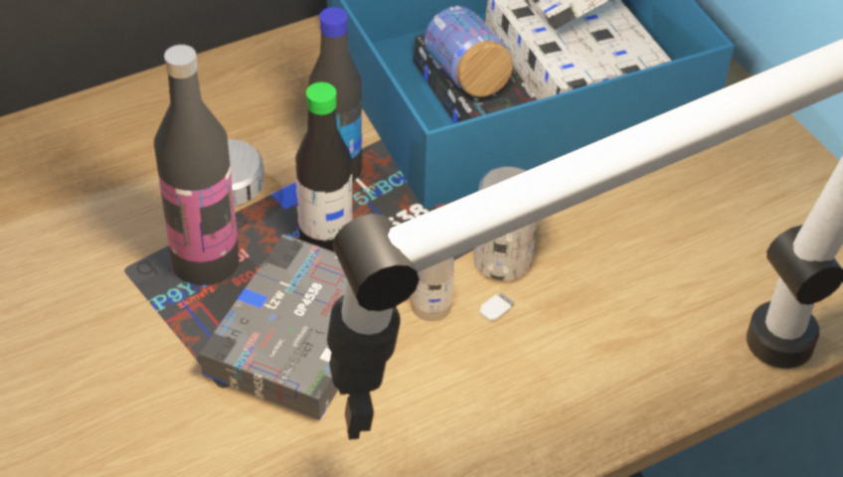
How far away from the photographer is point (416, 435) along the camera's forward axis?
4.962 ft

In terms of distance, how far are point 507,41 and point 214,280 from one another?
507 mm

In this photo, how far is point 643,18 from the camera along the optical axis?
193.5 cm

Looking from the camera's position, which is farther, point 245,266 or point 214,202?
point 245,266

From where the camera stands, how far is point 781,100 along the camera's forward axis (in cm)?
126.7

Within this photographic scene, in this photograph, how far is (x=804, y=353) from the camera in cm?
156.5

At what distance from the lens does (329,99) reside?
4.952ft

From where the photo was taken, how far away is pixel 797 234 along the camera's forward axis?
1.501 metres

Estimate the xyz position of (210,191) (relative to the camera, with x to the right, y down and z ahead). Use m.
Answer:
(-0.219, -0.049, 1.538)

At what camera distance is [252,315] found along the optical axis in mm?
1564

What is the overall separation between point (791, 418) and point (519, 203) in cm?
101.8

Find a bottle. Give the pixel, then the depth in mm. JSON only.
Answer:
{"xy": [322, 172], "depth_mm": 1562}

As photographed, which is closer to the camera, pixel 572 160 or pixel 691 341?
pixel 572 160

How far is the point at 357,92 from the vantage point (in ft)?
5.449

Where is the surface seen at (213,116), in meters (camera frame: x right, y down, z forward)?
(-0.213, -0.124, 1.511)

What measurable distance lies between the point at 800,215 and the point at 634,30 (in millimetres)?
315

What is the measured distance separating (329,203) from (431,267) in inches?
5.33

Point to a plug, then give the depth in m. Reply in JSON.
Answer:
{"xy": [496, 307], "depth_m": 1.620}

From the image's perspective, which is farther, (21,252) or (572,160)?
(21,252)
